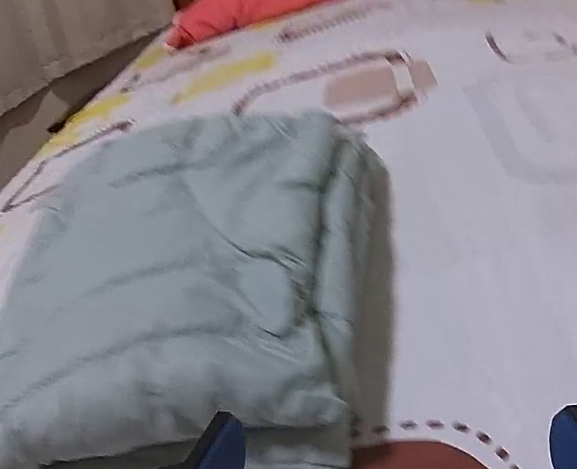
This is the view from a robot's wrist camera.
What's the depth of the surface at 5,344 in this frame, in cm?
Approximately 23.2 cm.
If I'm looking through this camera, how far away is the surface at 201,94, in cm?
About 77.1 cm.
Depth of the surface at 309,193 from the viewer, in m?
Somewhere near 0.247 m.
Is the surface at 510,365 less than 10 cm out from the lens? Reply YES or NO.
NO.
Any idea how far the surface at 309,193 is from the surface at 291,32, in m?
Somewhere around 0.858 m.
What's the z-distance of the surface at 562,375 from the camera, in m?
Roughly 0.182 m from the viewpoint.
